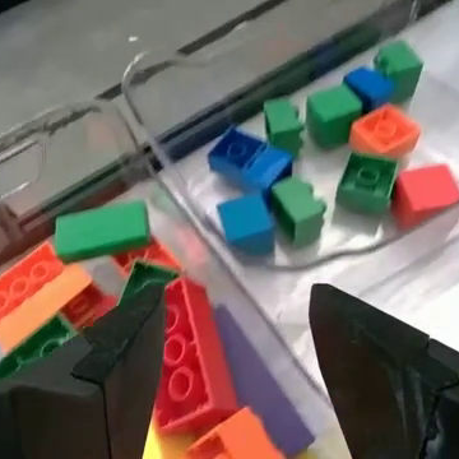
### The green block at (106, 230) — how long is it?
[1] 132 mm [2] 14 mm [3] 62 mm [4] 29 mm
3

### Which is closer: the red block at (194, 403), the small square green plastic brick at (333, 103)?
[1] the small square green plastic brick [2] the red block
2

### Give an estimate of the distance between the green block at (106, 230) and the red block at (194, 403).
[1] 27 mm [2] 128 mm [3] 278 mm [4] 59 mm
2

